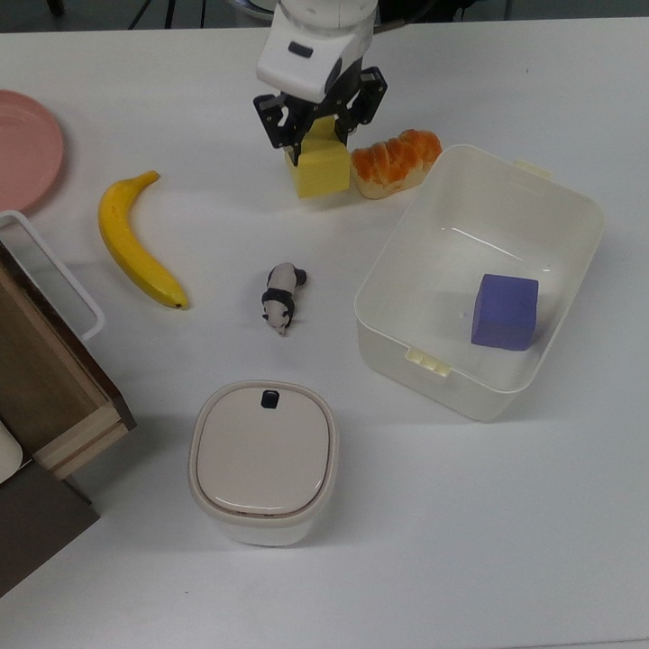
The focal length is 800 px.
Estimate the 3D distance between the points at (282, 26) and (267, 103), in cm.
11.6
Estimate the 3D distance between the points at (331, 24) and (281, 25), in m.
0.045
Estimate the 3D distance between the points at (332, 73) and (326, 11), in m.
0.051
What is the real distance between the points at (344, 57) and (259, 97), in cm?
13.3
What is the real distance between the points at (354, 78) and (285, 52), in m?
0.101
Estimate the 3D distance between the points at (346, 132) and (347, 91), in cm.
10.3
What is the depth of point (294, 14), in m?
0.696
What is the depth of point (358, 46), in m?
0.723
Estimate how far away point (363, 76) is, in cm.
83.5
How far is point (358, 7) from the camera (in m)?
0.686
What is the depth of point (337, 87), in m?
0.775
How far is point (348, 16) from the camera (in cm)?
68.8
